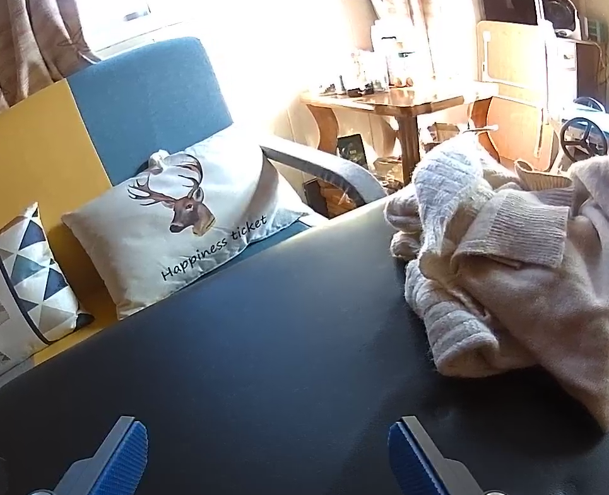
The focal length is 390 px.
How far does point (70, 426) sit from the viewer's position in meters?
0.330

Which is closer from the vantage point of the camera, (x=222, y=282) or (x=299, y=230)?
(x=222, y=282)

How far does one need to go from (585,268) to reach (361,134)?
1.345m

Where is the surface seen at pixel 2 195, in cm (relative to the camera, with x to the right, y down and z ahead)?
(-72.2, -16.7, 73.7)

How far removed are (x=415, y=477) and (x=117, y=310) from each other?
814 mm

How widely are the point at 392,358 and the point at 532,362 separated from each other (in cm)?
13.4

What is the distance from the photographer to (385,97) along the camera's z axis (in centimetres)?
110.7

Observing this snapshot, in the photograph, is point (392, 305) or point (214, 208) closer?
point (392, 305)

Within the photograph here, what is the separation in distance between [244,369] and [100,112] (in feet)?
2.630

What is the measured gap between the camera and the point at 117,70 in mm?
853

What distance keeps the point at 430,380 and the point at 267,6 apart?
4.527 ft

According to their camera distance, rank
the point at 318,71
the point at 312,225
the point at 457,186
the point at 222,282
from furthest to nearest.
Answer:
the point at 318,71
the point at 312,225
the point at 222,282
the point at 457,186

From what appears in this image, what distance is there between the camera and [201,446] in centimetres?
29.5

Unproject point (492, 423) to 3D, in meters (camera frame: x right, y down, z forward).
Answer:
(0.159, 0.135, 0.269)

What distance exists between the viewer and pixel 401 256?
46.7 centimetres

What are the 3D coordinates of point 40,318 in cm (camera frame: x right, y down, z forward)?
(-58.8, 13.5, 71.3)

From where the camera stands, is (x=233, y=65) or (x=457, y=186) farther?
(x=233, y=65)

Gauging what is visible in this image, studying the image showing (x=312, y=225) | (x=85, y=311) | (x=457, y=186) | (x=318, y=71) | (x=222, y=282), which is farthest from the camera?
(x=318, y=71)

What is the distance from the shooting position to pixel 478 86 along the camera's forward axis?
1178 millimetres

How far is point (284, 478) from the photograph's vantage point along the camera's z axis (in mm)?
260

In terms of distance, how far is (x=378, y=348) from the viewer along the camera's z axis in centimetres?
35.8

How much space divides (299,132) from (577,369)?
4.238 ft

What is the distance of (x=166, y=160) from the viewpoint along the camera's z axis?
2.881ft
